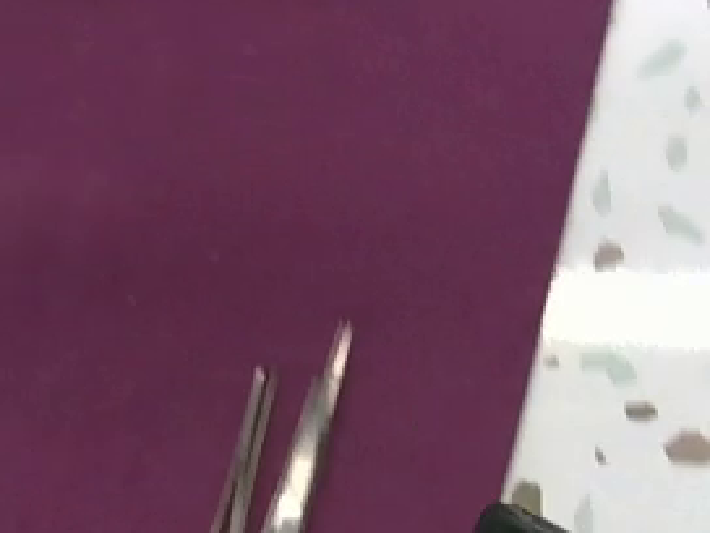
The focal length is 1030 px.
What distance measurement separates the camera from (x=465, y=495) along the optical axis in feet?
1.268

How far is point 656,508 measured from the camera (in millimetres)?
377

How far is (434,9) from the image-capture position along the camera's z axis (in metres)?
0.423

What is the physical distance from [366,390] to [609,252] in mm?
101

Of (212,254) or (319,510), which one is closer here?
(319,510)

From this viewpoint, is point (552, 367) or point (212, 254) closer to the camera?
point (552, 367)

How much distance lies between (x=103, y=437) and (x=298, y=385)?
3.35 inches

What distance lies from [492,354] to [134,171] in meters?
0.164

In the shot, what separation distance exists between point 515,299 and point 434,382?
4.3 centimetres

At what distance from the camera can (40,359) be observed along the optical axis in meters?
0.422

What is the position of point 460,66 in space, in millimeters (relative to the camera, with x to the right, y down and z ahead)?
(38, -75, 417)

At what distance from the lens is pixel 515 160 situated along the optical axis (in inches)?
16.04

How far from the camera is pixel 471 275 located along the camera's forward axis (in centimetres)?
40.2

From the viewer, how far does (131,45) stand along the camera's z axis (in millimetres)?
441

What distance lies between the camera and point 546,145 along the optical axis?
0.407 metres

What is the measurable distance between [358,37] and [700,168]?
13.7 cm

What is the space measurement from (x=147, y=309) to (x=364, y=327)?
9.0 cm

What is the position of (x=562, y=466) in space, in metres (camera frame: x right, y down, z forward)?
(0.075, 0.073, 0.384)

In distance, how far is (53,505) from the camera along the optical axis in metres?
0.410

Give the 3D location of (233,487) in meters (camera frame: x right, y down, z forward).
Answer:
(-0.048, 0.087, 0.398)
